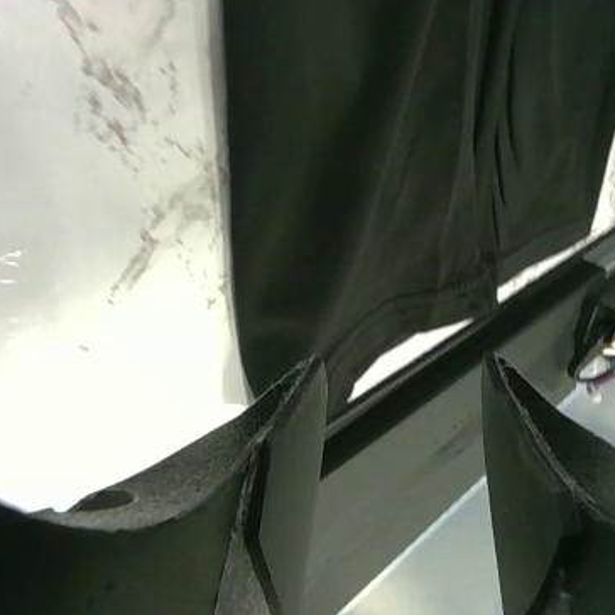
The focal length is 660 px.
**Question:** Is the dark cloth @ column 433, row 36 left or right of the gripper, and by how much? (in metres) Use a full sentence.
**Answer:** With respect to the gripper tips, the lateral displacement of the dark cloth @ column 433, row 36 is 0.010 m right.

**Question:** What advance is still needed to bring the fingertips level with the dark cloth @ column 433, row 36? (in metres) Use a full sentence.
**Answer:** Depth-wise, along the approach, the dark cloth @ column 433, row 36 lies in front of the fingers by 0.097 m.

